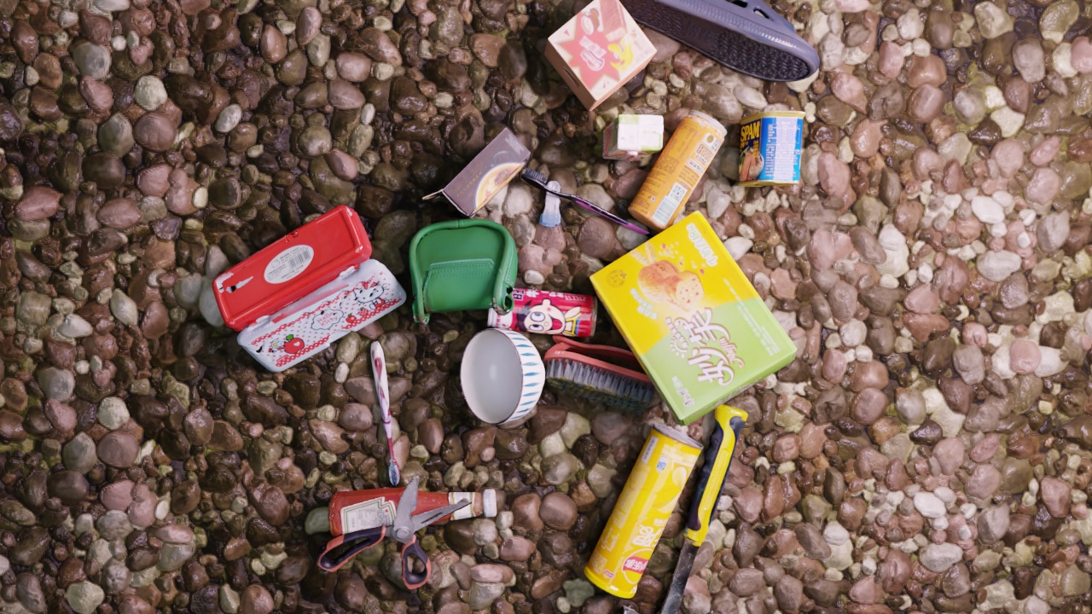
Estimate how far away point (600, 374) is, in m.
0.956
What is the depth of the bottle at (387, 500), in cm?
98.4
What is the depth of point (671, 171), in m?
0.939
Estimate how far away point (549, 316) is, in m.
0.949
